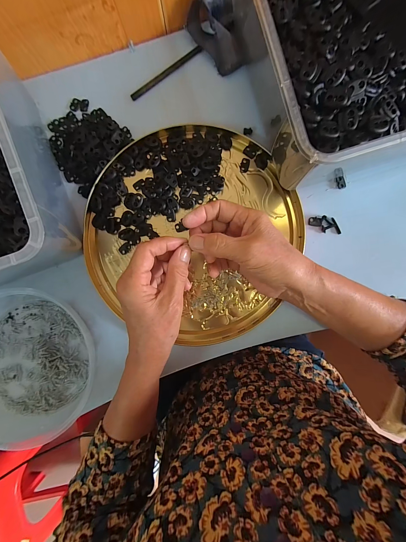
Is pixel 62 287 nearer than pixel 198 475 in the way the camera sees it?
No

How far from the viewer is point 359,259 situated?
33.0 centimetres

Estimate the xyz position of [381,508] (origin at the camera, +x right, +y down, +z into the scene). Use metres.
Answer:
(0.117, 0.156, 0.152)

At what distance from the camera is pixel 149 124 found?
343 millimetres

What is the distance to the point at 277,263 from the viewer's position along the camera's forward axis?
21.9 centimetres

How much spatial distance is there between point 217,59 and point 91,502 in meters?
0.564

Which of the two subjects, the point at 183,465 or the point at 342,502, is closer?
the point at 342,502

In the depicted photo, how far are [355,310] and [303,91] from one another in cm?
23.1

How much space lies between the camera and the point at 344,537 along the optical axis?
0.149m

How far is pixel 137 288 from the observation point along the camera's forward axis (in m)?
0.217

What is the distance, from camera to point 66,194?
0.330 metres

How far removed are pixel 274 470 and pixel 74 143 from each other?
0.443 m

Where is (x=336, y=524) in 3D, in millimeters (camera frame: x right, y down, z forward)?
(89, 169, 155)

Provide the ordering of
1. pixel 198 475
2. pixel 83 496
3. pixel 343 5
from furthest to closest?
pixel 343 5, pixel 83 496, pixel 198 475

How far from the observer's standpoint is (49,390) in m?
0.318

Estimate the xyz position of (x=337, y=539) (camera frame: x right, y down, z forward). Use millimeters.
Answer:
(86, 173, 149)

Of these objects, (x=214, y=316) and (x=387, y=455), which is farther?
(x=214, y=316)

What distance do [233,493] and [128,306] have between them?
0.178 meters

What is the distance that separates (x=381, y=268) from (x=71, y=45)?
1.740 ft

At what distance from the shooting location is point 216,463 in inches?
8.49

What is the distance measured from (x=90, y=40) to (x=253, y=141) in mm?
264

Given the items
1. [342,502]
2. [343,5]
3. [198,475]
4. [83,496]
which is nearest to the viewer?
[342,502]

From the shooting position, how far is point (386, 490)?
6.17 inches
